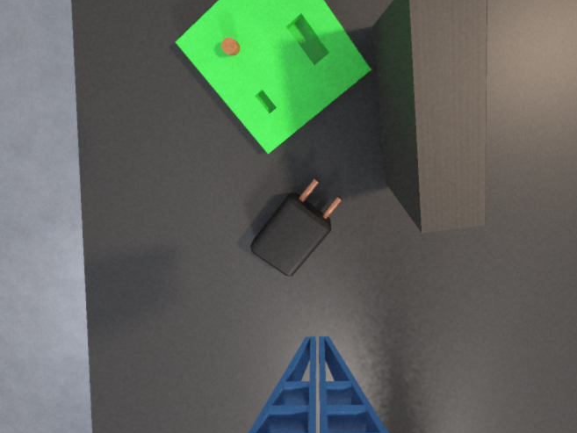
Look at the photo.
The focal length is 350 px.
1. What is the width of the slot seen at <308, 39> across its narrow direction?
0.01 m.
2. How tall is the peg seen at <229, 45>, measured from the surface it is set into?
0.01 m.
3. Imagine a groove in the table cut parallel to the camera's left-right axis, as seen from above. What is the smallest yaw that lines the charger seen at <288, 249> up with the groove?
54°.
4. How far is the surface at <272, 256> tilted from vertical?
90°.
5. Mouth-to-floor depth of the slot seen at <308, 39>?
0.01 m.
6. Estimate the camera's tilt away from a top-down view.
20°.
